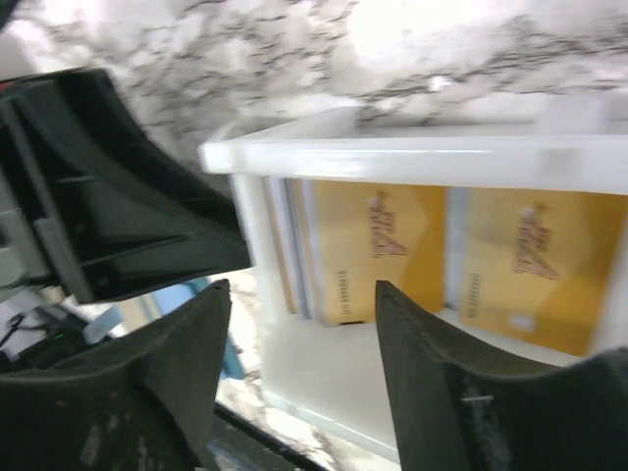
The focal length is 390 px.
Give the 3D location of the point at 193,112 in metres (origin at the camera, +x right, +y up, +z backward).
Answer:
(-0.077, 0.078, -0.239)

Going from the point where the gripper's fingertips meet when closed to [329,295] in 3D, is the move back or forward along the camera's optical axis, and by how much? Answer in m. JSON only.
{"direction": "forward", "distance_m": 0.032}

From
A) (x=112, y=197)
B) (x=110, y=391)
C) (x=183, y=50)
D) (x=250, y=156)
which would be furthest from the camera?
(x=183, y=50)

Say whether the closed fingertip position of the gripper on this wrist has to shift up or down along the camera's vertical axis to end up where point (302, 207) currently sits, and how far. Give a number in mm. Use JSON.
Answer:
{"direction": "up", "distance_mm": 32}

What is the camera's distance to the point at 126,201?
17.3cm

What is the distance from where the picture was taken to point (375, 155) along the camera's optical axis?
9.6 centimetres

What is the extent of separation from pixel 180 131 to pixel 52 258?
11.7 cm

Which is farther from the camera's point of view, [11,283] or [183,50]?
[183,50]

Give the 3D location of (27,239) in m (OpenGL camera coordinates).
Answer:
(-0.127, -0.001, -0.167)

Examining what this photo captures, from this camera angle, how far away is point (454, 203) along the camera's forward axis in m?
0.16

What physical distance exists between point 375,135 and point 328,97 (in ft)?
0.10

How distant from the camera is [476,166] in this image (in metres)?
0.09

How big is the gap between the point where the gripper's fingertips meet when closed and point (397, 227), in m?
0.05

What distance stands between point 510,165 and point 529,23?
8.2cm

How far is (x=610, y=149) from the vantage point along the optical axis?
7.3 centimetres

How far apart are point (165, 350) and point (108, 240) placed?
119 millimetres

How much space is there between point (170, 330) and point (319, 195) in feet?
0.28

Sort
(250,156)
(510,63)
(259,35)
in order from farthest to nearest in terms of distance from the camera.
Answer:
(259,35), (510,63), (250,156)

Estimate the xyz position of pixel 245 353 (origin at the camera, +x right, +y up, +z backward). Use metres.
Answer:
(-0.060, -0.097, -0.322)

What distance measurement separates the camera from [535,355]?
0.16 meters

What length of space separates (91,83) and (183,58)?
0.06 metres

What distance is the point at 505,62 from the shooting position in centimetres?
14.0

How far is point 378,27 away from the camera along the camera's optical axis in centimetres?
15.9

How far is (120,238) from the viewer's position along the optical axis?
0.18 m

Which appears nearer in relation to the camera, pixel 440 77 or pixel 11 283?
pixel 440 77

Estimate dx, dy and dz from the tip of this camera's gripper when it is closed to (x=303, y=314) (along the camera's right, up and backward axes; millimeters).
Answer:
(-1, -18, -39)

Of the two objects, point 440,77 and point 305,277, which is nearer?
point 440,77
